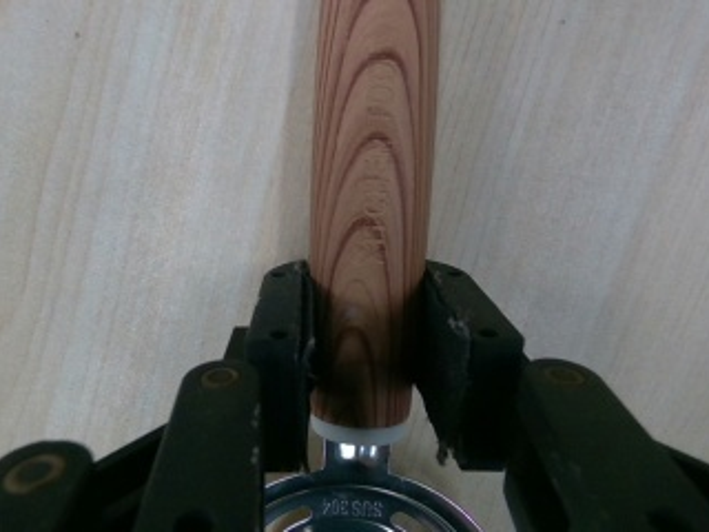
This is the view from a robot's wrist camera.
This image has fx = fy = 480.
Please tell me the depth of the spot at (x=360, y=510) as seen from the camera.
about 8.5cm
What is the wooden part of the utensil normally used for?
It is used for holding the utensil by hand.
Which object, the wooden handle at (x=373, y=189) or the surface at (x=683, y=315), has more distance to the camera?
the surface at (x=683, y=315)
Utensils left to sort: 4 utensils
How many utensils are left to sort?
There are 4 utensils left to sort.
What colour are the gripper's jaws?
The gripper's jaws are black.
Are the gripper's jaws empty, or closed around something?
Closed around something
